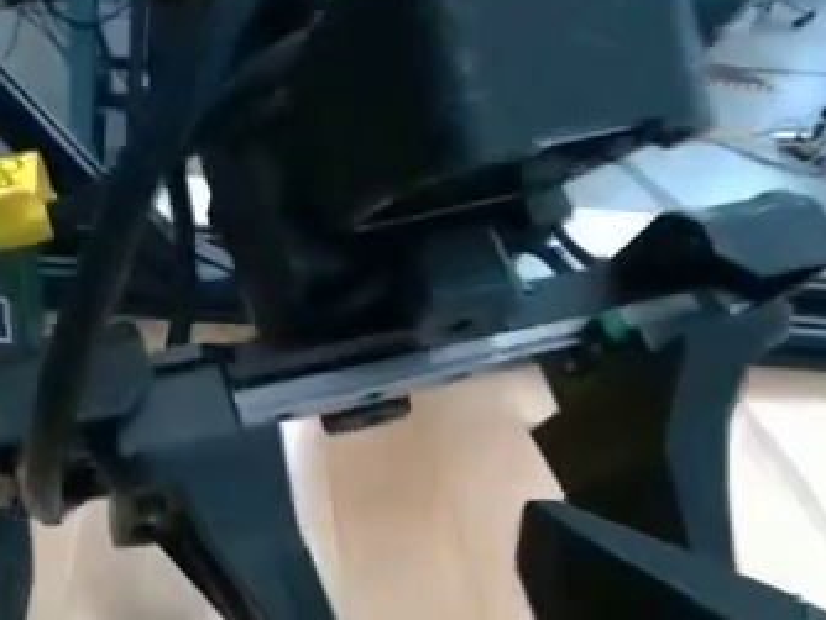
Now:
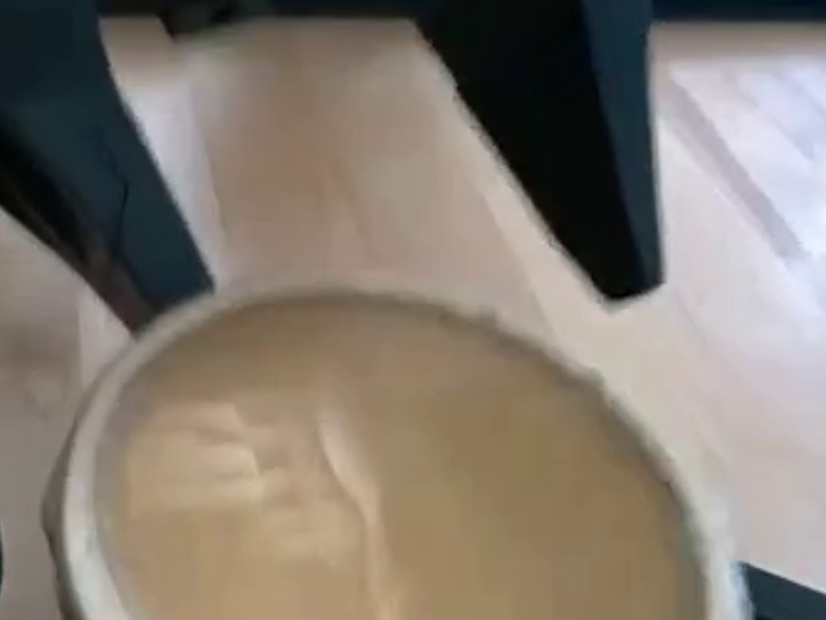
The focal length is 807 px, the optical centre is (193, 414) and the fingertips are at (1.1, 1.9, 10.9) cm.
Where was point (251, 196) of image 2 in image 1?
[360, 499]
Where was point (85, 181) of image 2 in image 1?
[267, 600]
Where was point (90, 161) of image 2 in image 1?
[273, 585]
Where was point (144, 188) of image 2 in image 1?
[316, 614]
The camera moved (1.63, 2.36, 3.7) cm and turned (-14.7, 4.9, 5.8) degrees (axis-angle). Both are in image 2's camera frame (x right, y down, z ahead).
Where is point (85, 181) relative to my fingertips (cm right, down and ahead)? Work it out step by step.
Same point in image 1: (267, 600)
Lens distortion: small
Corrected for the turn = (267, 600) rotated by (14.7, -4.9, -5.8) degrees = (204, 385)
Disparity in y = 385 - 181 = 204 px
Pixels from centre = 385 - 414 = -29 px
Depth = (focal length * move down - pixels from centre * move ahead) / disparity = (807 * 2.36 - (-29) * 3.7) / 204 = (1904.52 - (-107.3)) / 204 = 2011.82 / 204 = 9.9 cm
Right of the camera = (x - centre x) * depth / focal length = (85 - 193) * 9.9 / 807 = -1.3 cm
Down from the camera = (y - centre y) * depth / focal length = (181 - 414) * 9.9 / 807 = -2.9 cm
From the fingertips = (right, down, depth) - fingertips = (-1.3, -2.9, 9.9) - (1.1, 1.9, 10.9) = (-2.4, -4.8, -1.0) cm
If I closed now, would that point be between the fingertips? no
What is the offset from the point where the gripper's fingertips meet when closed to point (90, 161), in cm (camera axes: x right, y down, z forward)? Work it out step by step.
Same point in image 1: (273, 585)
Lens distortion: small
Corrected for the turn = (273, 585) rotated by (14.7, -4.9, -5.8) degrees = (209, 370)
Disparity in y = 370 - 161 = 209 px
Pixels from centre = 370 - 414 = -44 px
Depth = (focal length * move down - pixels from centre * move ahead) / disparity = (807 * 2.36 - (-44) * 3.7) / 209 = (1904.52 - (-162.8)) / 209 = 2067.32 / 209 = 9.9 cm
Right of the camera = (x - centre x) * depth / focal length = (90 - 193) * 9.9 / 807 = -1.3 cm
Down from the camera = (y - centre y) * depth / focal length = (161 - 414) * 9.9 / 807 = -3.1 cm
From the fingertips = (right, down, depth) - fingertips = (-1.3, -3.1, 9.9) - (1.1, 1.9, 10.9) = (-2.4, -5.0, -1.0) cm
If I closed now, would that point be between the fingertips? no
